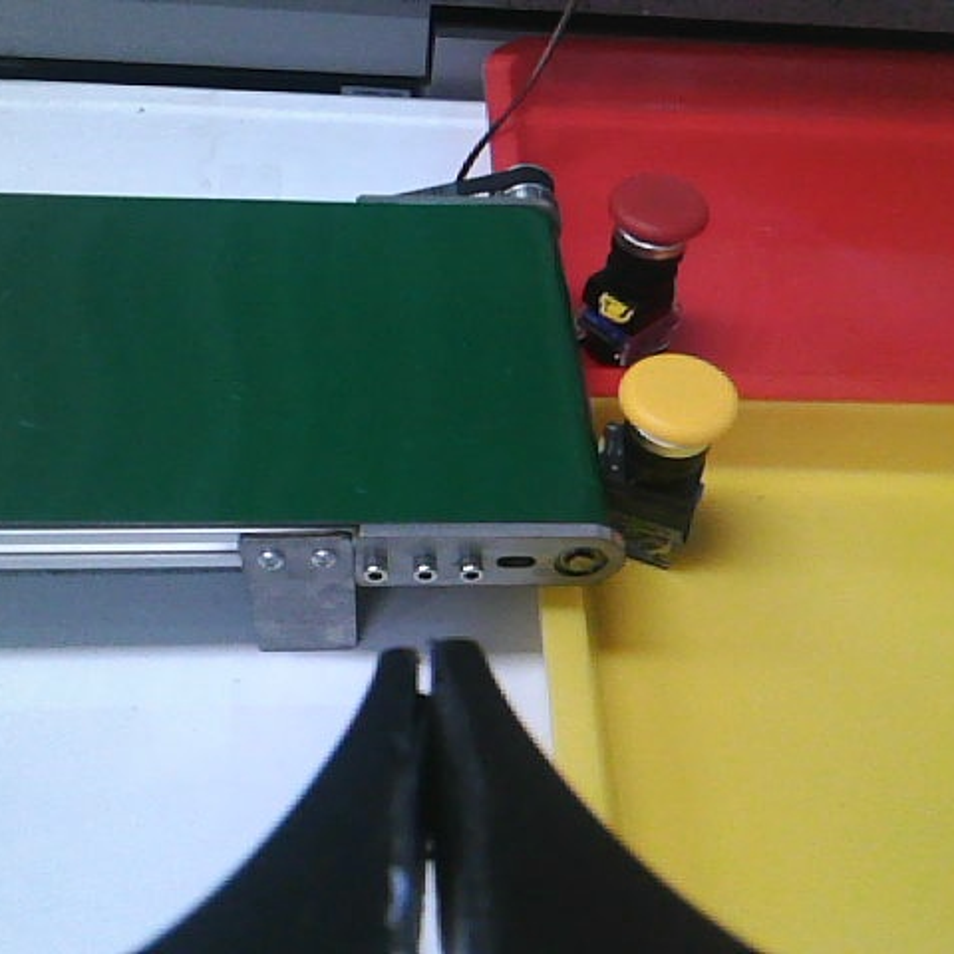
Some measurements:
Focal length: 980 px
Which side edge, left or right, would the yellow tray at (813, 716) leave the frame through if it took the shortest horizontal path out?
right
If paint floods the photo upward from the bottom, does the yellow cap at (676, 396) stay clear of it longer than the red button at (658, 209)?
no
